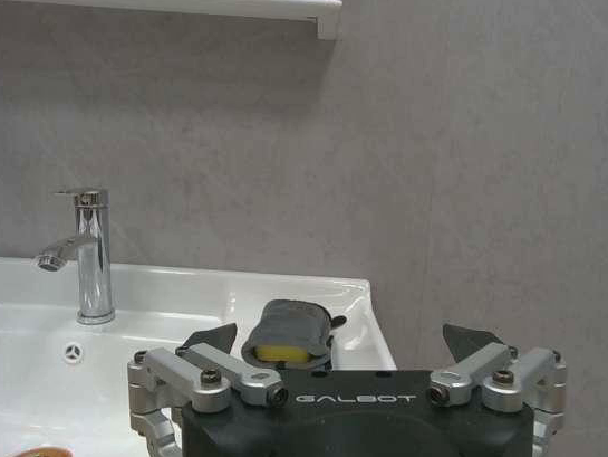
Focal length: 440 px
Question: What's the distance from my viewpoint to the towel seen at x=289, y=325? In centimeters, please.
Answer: From the lens, the towel seen at x=289, y=325 is about 53.0 cm away.

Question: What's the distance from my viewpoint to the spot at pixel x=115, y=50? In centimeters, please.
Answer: From the lens, the spot at pixel x=115, y=50 is about 66.7 cm away.

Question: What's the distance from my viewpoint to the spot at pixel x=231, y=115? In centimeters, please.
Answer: From the lens, the spot at pixel x=231, y=115 is about 67.3 cm away.

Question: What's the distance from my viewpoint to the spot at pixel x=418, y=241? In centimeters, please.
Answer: From the lens, the spot at pixel x=418, y=241 is about 68.8 cm away.

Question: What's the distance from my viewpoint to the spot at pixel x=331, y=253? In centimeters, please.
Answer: From the lens, the spot at pixel x=331, y=253 is about 69.4 cm away.

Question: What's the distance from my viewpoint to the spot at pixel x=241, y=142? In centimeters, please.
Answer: From the lens, the spot at pixel x=241, y=142 is about 67.7 cm away.

